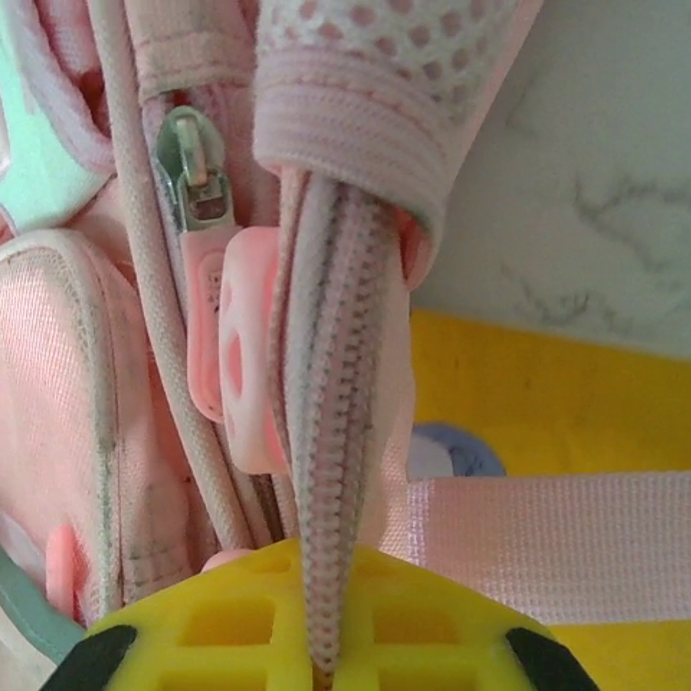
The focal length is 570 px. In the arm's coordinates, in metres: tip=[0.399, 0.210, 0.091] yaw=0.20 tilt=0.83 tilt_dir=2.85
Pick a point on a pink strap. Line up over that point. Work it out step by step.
Pink strap: at (595, 546)
Going straight down, the gripper lands at: (472, 499)
Error right in the picture ≈ 0.024 m
Error up in the picture ≈ -0.007 m
Picture right, in the arm's axes = (cos(yaw), sin(yaw)) = (cos(0.20), sin(0.20)) = (0.980, 0.199)
Picture up, in the arm's axes = (-sin(yaw), cos(yaw)) = (-0.199, 0.980)
Move = error right × picture right + error up × picture up = 0.024 × (0.980, 0.199) + (-0.007) × (-0.199, 0.980) = (0.025, -0.002) m
Target = tip + move = (0.399, 0.210) + (0.025, -0.002) = (0.424, 0.208) m
Length of the move = √(0.025² + (-0.002)²) = 0.025 m
Lined up to begin with (within 0.02 m)? 0.025 ≥ 0.02, so no
